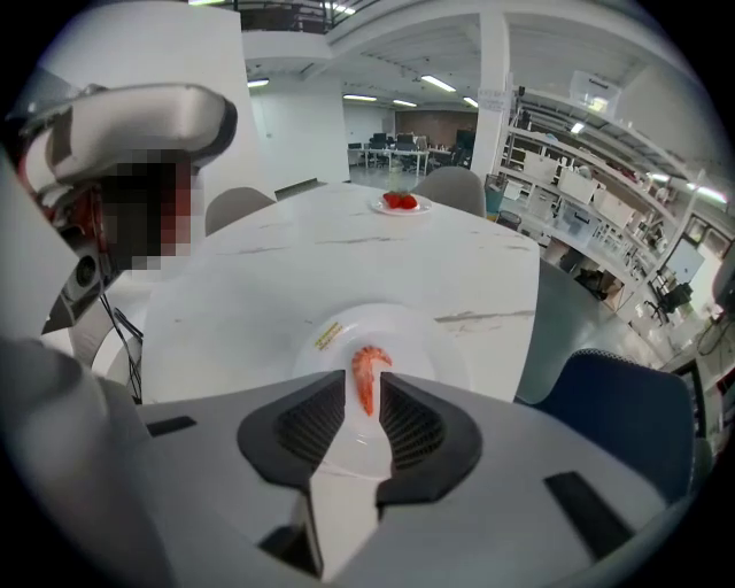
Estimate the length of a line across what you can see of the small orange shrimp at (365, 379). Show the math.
True size ≈ 4.8 cm
Opposite edges: (358, 397), (378, 347)
Size in pixels = sqrt((378 - 358)^2 + (397 - 347)^2) = 54 px
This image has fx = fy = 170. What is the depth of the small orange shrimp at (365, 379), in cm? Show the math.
Distance from the camera = focal length * true size / size in pixels = 170 * 4.8 / 54 = 15.1 cm
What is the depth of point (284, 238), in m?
0.33
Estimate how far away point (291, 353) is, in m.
0.16
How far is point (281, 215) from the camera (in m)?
0.43
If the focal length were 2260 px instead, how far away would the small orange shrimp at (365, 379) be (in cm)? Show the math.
Distance from the camera = focal length * true size / size in pixels = 2260 * 4.8 / 54 = 200.9 cm
